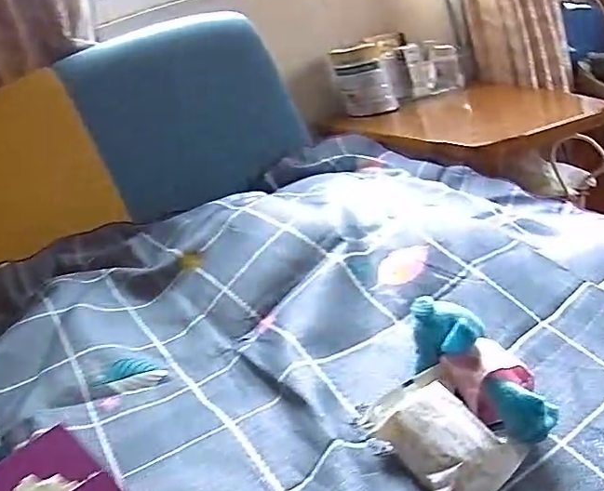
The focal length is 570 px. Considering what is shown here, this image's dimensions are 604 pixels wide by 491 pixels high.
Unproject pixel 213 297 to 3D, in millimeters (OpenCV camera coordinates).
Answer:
(-107, 63, 687)

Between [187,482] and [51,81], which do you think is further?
[51,81]

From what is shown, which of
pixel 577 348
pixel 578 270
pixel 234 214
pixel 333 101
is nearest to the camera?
pixel 577 348

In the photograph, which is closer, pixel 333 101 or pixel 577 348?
pixel 577 348

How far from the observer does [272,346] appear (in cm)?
54.8

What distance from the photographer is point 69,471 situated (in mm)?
249

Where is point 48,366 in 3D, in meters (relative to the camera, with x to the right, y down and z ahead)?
(-0.282, 0.130, 0.584)

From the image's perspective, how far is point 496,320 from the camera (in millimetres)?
534

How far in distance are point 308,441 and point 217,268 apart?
338 mm

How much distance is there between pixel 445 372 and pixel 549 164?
2.897 feet

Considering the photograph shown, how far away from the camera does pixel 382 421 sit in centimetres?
40.9

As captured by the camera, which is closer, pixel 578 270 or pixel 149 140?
pixel 578 270

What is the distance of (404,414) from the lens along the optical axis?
0.400 meters

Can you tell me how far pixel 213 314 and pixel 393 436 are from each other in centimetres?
32.1

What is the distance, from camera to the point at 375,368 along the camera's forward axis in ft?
1.659

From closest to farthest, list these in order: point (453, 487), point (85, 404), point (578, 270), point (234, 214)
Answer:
1. point (453, 487)
2. point (85, 404)
3. point (578, 270)
4. point (234, 214)

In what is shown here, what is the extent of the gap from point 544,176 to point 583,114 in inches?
7.25

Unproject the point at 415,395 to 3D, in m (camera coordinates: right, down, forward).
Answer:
(0.086, 0.105, 0.410)

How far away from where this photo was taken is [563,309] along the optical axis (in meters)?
0.533

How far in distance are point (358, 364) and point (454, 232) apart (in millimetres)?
230

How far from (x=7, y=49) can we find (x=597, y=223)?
1.043 m

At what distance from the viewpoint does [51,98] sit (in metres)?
0.905

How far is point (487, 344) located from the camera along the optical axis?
0.421m
